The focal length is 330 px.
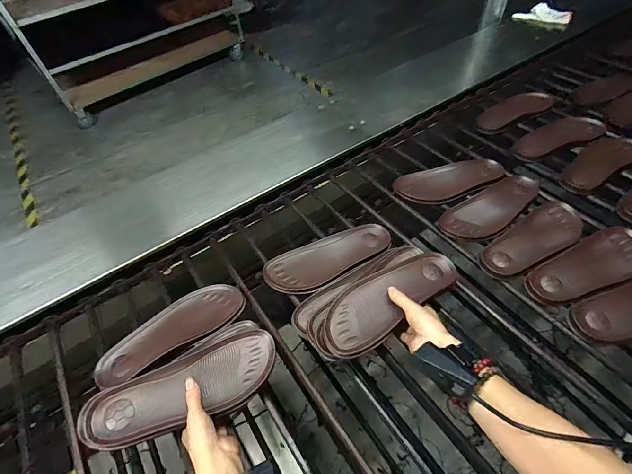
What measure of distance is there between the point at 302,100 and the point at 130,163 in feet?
4.71

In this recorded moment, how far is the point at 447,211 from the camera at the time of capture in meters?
0.73

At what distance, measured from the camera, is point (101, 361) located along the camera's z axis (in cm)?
55.8

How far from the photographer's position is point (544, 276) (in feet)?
2.00

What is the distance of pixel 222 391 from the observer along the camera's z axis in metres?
0.48

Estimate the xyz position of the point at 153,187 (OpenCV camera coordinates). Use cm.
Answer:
(-80.7, -24.5, 165.4)

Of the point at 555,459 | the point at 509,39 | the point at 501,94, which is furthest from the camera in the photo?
the point at 509,39

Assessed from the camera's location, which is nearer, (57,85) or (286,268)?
(286,268)

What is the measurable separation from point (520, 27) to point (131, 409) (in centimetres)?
176.1

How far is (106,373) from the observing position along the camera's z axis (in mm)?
553

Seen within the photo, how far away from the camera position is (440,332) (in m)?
0.43

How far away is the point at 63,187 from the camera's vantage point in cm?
226.1

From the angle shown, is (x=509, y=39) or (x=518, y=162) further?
(x=509, y=39)

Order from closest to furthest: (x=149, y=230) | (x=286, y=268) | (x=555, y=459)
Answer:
(x=555, y=459), (x=286, y=268), (x=149, y=230)

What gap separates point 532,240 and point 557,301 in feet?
0.42

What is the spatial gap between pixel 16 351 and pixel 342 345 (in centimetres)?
59.3

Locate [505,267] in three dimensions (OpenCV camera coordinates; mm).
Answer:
(354, 57, 622)

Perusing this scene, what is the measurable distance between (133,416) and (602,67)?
1.67 m

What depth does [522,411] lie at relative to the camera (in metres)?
0.34

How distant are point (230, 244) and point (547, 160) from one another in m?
0.77

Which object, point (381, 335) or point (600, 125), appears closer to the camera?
point (381, 335)

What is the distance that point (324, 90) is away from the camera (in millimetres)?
2536

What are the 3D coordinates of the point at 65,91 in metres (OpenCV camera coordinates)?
(-1.695, -0.986, 2.264)
